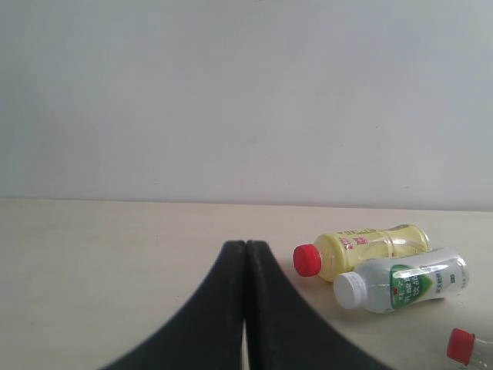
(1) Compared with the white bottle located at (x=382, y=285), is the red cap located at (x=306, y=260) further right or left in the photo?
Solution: left
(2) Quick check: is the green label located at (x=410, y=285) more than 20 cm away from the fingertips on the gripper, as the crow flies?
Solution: Yes.
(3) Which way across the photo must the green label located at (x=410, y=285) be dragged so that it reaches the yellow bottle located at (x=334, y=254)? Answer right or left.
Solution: left
